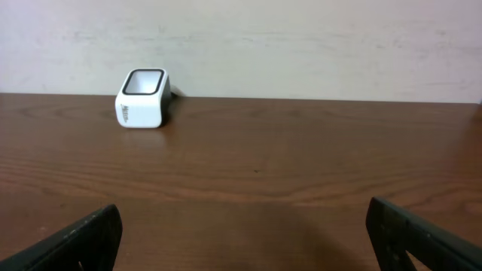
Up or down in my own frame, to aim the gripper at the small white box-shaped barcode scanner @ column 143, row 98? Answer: down
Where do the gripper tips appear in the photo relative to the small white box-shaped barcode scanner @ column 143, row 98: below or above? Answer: below
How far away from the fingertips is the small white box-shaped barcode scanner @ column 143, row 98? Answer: 16.6 in
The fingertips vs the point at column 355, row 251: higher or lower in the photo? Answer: higher
